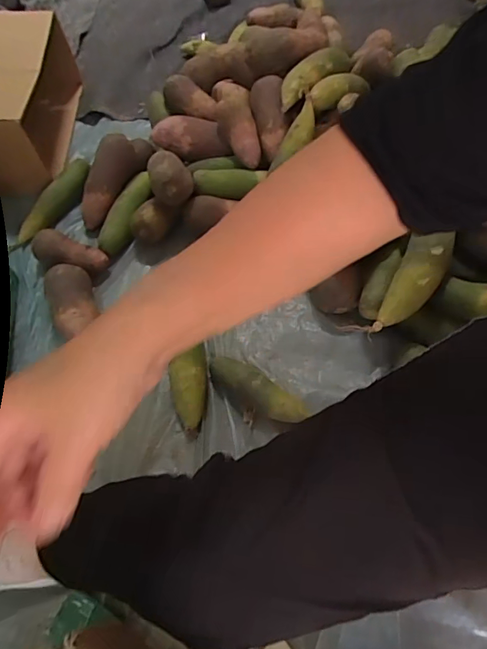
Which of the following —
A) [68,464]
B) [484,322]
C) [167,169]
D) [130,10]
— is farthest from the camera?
[130,10]

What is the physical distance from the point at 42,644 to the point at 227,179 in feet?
2.458

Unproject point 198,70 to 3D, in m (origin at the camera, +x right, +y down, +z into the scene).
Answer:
(-0.098, -0.556, 0.970)

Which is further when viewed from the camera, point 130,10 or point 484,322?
point 130,10

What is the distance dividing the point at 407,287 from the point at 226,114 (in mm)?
469

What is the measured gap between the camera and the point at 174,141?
2.791 ft

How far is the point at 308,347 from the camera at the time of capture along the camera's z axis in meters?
0.713

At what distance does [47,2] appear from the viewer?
1299 millimetres

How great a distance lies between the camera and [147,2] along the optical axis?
1.306 metres

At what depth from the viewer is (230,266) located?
24.7cm

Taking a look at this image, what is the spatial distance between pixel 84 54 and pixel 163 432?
1056 mm

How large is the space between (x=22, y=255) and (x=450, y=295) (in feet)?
2.481

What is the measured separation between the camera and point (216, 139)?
0.857 metres

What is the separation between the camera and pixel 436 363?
0.364 metres

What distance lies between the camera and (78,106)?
3.449 feet

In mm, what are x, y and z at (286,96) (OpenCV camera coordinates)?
(77, -404, 787)

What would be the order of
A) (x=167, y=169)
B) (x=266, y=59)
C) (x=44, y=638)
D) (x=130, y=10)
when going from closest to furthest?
(x=44, y=638)
(x=167, y=169)
(x=266, y=59)
(x=130, y=10)

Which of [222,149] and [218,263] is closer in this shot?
[218,263]

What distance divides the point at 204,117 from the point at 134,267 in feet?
1.098

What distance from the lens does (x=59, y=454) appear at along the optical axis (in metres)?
0.228

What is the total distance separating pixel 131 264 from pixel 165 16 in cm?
91.6

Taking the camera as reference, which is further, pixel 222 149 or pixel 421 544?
pixel 222 149

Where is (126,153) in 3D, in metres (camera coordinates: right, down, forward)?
(-0.223, -0.325, 0.843)
